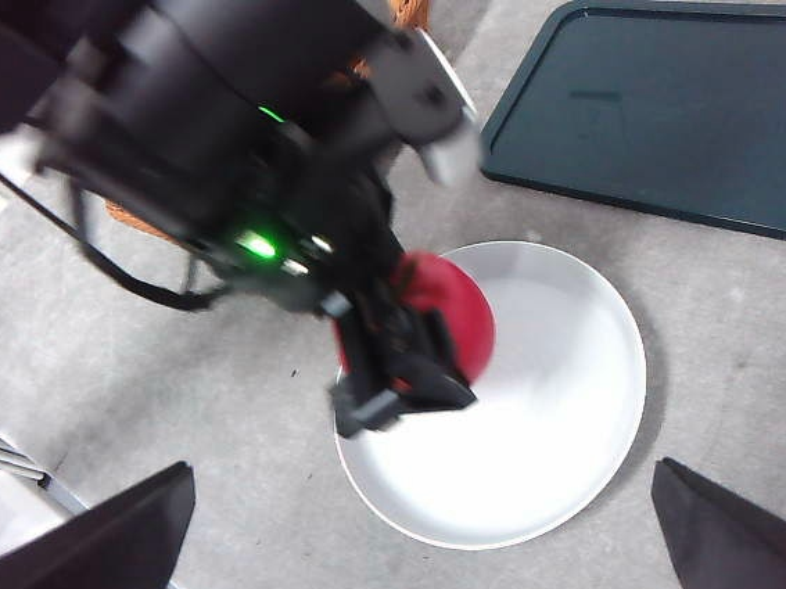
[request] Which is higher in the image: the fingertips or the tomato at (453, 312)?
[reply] The tomato at (453, 312)
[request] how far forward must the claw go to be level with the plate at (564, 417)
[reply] 196 mm
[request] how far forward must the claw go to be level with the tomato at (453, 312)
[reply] 166 mm
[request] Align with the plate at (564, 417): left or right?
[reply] Right
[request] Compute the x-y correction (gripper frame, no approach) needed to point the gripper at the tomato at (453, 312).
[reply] 14 mm to the right, 24 mm down
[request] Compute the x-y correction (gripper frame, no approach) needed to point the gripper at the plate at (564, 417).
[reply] 77 mm to the right, 96 mm down
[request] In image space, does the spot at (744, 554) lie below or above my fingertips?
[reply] Below
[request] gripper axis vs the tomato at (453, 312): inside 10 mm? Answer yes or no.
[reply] No
